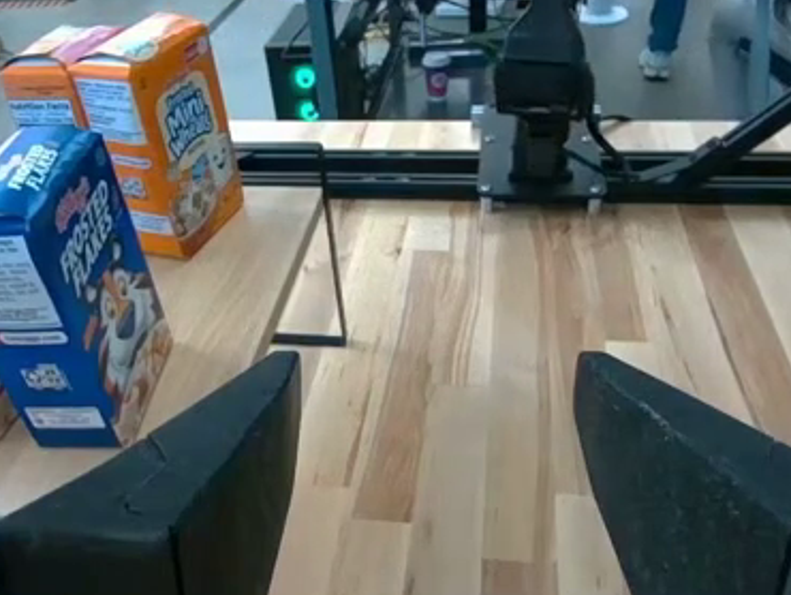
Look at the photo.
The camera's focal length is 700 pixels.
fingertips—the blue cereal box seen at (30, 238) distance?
roughly 19.0 cm
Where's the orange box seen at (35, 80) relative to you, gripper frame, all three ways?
left: 19.6 cm, up: 2.3 cm, forward: 27.8 cm
